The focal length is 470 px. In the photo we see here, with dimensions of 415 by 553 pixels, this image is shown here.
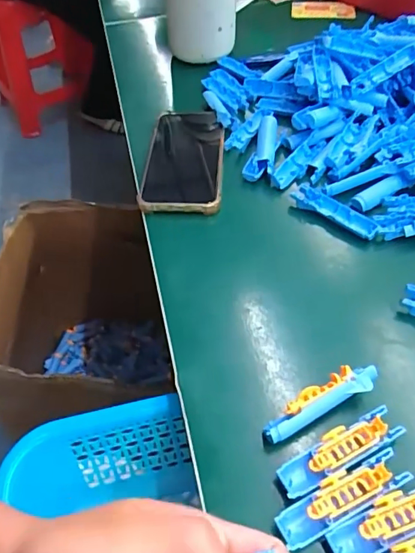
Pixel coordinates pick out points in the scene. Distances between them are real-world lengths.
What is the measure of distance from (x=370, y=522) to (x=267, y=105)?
0.414m

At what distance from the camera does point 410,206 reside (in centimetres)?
41.1

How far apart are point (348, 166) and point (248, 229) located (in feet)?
0.381

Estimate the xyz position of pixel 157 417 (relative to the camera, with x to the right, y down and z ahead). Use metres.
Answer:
(-0.037, 0.101, 0.343)

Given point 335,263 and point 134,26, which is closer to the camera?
point 335,263

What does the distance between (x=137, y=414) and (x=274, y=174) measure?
241mm

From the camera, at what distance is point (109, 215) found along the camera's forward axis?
84.7 cm

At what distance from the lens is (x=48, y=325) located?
3.576 ft

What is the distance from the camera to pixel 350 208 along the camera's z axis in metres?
0.409

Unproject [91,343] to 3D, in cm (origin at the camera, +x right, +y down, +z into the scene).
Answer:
(-27.2, 15.6, 109.8)

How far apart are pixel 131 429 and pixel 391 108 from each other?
15.94 inches

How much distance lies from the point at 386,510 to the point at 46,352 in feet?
3.273

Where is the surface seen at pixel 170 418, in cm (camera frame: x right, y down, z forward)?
(-2.7, 10.4, 34.8)

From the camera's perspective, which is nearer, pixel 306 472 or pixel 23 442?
pixel 306 472

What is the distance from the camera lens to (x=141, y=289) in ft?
3.323

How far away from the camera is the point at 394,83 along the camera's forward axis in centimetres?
51.1

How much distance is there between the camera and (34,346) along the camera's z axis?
1118 millimetres

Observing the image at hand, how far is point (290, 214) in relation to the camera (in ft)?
1.403

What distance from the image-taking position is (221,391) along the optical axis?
1.053ft

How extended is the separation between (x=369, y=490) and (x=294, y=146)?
0.322 meters

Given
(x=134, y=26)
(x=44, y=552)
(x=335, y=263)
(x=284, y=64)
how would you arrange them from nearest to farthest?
1. (x=44, y=552)
2. (x=335, y=263)
3. (x=284, y=64)
4. (x=134, y=26)

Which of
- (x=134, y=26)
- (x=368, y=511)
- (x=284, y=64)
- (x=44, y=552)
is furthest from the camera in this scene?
(x=134, y=26)
